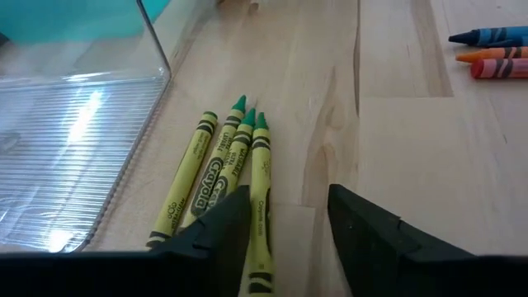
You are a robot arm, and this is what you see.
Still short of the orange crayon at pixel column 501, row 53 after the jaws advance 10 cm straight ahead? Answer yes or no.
No.
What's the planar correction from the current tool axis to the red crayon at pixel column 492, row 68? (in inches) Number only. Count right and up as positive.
[3.8, 1.9]
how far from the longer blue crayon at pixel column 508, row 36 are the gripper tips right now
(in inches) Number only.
5.5
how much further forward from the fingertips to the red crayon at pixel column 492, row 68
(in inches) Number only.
1.4
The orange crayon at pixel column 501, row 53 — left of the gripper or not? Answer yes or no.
No.
